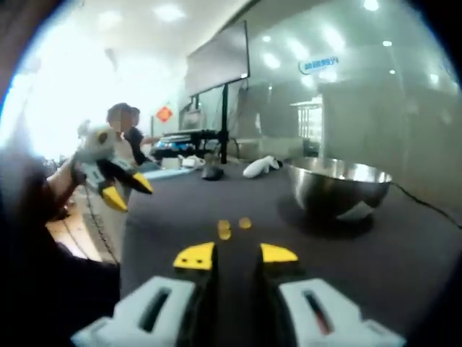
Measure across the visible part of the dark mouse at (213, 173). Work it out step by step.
Physical span: about 6.3 cm
Opposite edges: (202, 172), (222, 174)
Span in pixels = sqrt((222 - 202)^2 + (174 - 172)^2) = 20 px
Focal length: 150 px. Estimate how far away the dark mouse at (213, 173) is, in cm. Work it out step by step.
Distance from the camera = focal length * physical span / span in pixels = 150 * 6.3 / 20 = 47.2 cm
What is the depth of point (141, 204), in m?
0.262
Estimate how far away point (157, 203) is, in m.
0.275
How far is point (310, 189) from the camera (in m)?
0.177
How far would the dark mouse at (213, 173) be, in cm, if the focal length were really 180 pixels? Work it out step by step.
Distance from the camera = focal length * physical span / span in pixels = 180 * 6.3 / 20 = 56.7 cm
